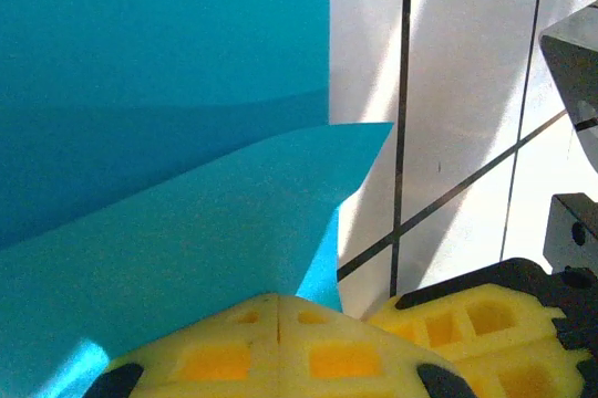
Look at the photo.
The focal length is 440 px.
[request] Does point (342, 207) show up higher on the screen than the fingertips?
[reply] Yes.
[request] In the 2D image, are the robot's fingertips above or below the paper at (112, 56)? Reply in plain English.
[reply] In the 2D image, the robot's fingertips are below the paper at (112, 56).
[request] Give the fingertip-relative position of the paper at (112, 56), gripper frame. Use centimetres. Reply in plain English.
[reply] To get to the paper at (112, 56): 2.2 cm to the left, 5.9 cm up and 1.1 cm back.
